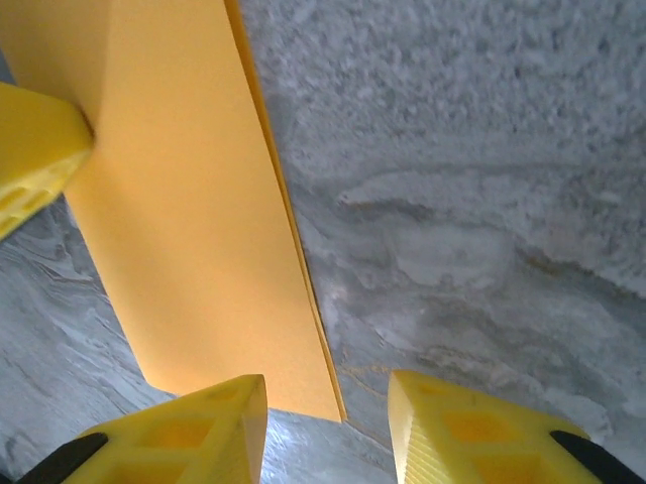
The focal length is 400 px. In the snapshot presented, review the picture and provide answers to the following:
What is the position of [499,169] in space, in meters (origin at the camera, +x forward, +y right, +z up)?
(0.074, 0.033, 0.014)

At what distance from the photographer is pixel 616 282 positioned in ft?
0.234

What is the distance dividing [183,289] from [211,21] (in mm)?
83

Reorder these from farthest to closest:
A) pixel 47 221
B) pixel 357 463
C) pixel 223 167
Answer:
pixel 47 221
pixel 357 463
pixel 223 167

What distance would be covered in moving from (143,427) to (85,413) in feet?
0.664

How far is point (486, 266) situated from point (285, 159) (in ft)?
0.170

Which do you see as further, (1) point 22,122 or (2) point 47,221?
(2) point 47,221

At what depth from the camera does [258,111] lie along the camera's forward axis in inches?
3.69

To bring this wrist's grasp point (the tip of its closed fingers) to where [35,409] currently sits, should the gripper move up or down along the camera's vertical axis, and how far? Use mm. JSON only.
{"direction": "down", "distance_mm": 79}

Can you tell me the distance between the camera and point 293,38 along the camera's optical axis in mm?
83

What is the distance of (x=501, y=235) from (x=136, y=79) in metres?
0.102

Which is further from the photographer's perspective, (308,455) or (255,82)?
(308,455)

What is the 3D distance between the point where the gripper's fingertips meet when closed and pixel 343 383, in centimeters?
2.3

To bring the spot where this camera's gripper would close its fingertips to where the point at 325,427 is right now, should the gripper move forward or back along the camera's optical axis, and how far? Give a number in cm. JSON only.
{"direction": "forward", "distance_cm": 3.3}

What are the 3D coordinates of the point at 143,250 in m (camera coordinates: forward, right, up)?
(0.136, -0.063, -0.003)

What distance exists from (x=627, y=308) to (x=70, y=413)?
0.283 meters

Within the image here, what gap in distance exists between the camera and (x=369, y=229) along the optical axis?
92mm

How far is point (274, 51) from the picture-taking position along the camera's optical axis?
86mm

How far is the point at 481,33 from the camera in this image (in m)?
0.067

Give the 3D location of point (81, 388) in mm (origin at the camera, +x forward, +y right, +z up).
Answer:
(213, -132, -80)

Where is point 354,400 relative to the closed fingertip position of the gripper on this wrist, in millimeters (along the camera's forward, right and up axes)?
(22, 8, -11)

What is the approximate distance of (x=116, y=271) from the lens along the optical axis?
0.150 metres

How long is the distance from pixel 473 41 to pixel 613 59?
0.021 m

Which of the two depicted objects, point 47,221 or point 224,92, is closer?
point 224,92

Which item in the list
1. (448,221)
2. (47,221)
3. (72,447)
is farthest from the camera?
(47,221)

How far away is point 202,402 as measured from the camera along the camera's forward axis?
7.6 centimetres

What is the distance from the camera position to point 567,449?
2.29 inches
